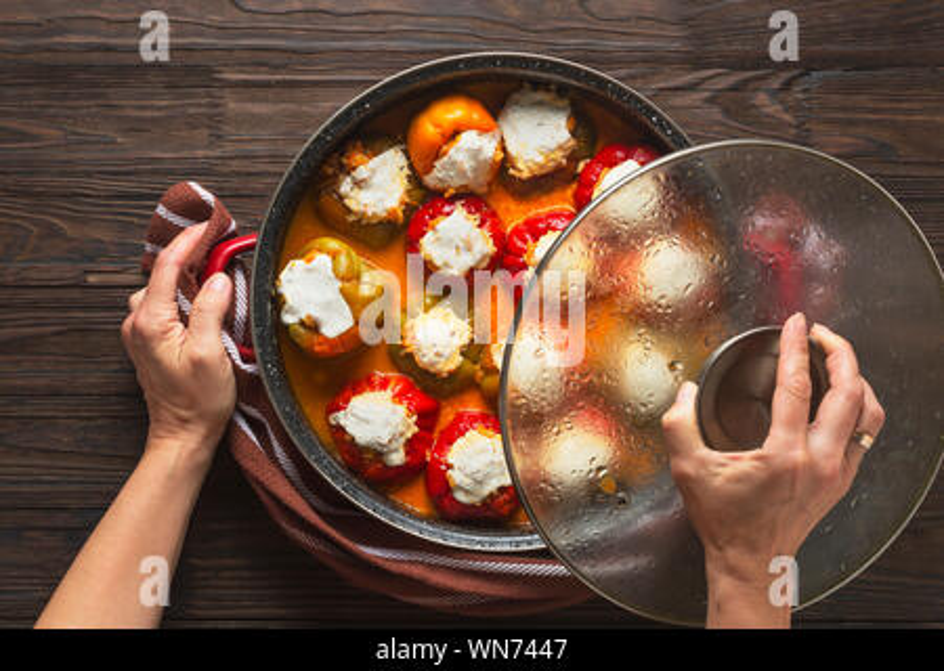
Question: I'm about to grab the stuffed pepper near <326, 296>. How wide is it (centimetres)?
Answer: Best guess: 7.2 centimetres.

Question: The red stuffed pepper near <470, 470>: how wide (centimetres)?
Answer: Probably around 6.7 centimetres.

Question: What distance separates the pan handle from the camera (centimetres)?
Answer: It's roughly 75.2 centimetres from the lens.

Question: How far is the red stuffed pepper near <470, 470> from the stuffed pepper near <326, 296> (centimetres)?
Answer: Just about 13.9 centimetres.

